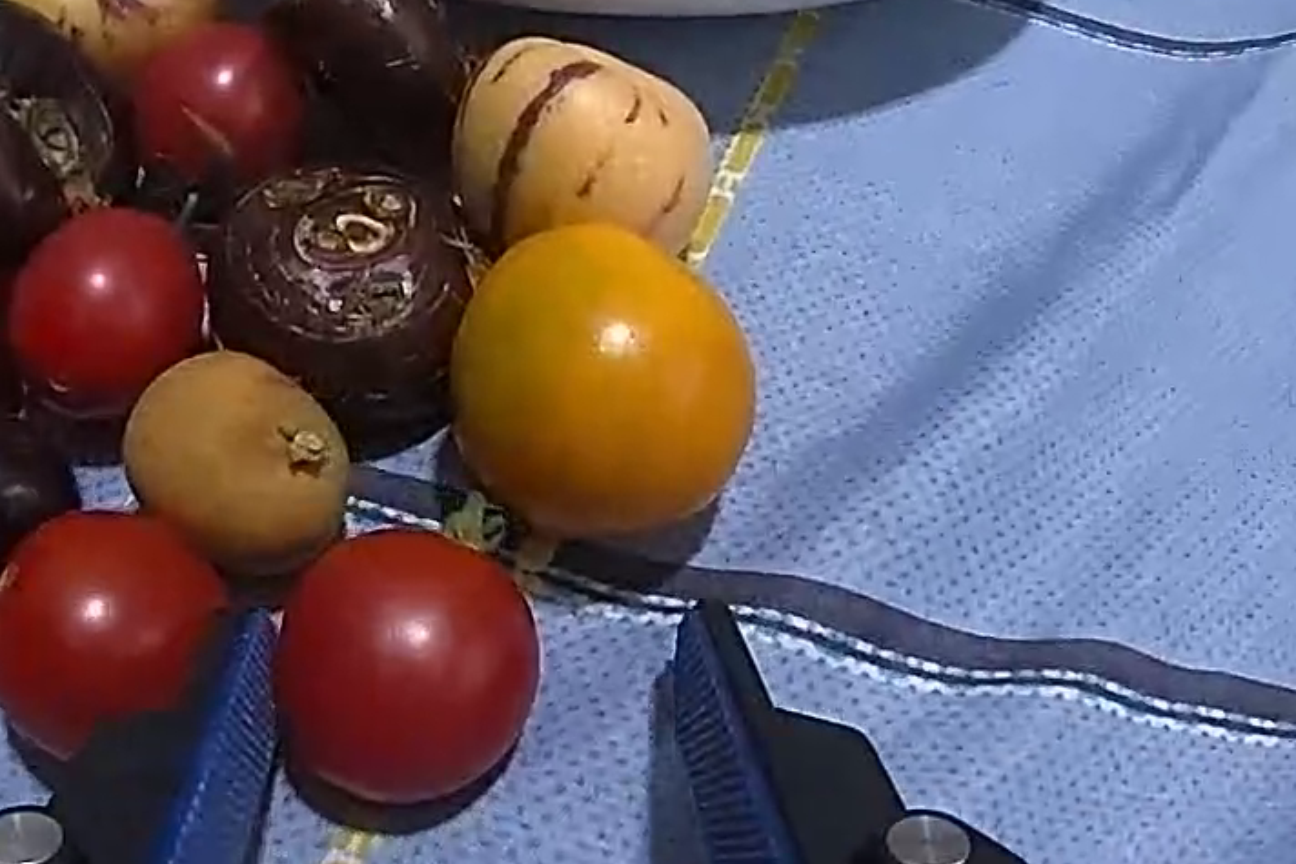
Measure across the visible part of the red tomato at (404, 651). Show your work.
True size ≈ 3.1 cm
Edges: (388, 527), (426, 809)
Apparent size = √((426 − 388)² + (809 − 527)²) = 285 px
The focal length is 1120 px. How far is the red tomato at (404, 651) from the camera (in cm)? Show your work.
Distance = focal length × true size / apparent size = 1120 × 3.1 / 285 = 12.2 cm
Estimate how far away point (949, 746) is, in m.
0.125
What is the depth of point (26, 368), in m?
0.145
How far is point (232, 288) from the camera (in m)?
0.149
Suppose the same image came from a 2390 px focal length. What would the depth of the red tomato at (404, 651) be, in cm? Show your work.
Distance = focal length × true size / apparent size = 2390 × 3.1 / 285 = 26.0 cm
